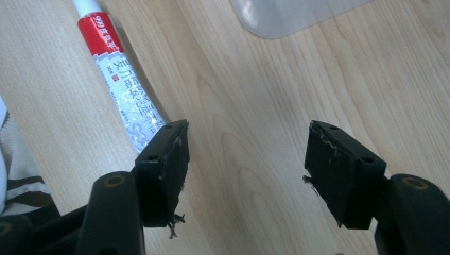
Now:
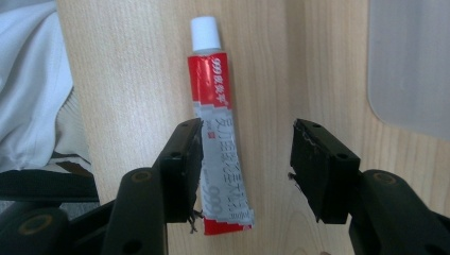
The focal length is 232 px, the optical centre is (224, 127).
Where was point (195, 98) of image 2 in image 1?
[93, 53]
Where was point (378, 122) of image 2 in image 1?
[259, 38]
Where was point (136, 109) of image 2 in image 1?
[54, 86]
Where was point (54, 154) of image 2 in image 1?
[10, 183]
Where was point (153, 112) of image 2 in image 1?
[69, 84]
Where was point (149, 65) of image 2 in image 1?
[55, 48]
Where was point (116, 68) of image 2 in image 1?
[28, 58]
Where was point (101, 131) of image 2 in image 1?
[28, 113]
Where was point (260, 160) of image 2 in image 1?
[174, 97]
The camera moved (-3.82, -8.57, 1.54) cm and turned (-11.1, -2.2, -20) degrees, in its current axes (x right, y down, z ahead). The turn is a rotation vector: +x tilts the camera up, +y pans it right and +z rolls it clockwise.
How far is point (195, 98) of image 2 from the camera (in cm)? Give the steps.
Same point in image 1: (93, 53)
Lens distortion: small
Without the rotation = (93, 53) rotated by (11.1, 2.2, 20) degrees = (135, -42)
Disparity in y = -42 − 98 = -140 px
Pixels from centre = -42 − 127 = -169 px
Depth = (focal length × move down − pixels from centre × move ahead) / disparity = (232 × (-8.57) − (-169) × 1.54) / (-140) = (-1988.24 − (-260.26)) / (-140) = -1727.98 / (-140) = 12.3 cm
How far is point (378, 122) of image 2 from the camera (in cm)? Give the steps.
Same point in image 1: (259, 38)
Lens distortion: small
Without the rotation = (259, 38) rotated by (11.1, 2.2, 20) degrees = (311, 3)
Disparity in y = 3 − 122 = -119 px
Pixels from centre = 3 − 127 = -124 px
Depth = (focal length × move down − pixels from centre × move ahead) / disparity = (232 × (-8.57) − (-124) × 1.54) / (-119) = (-1988.24 − (-190.96)) / (-119) = -1797.28 / (-119) = 15.1 cm
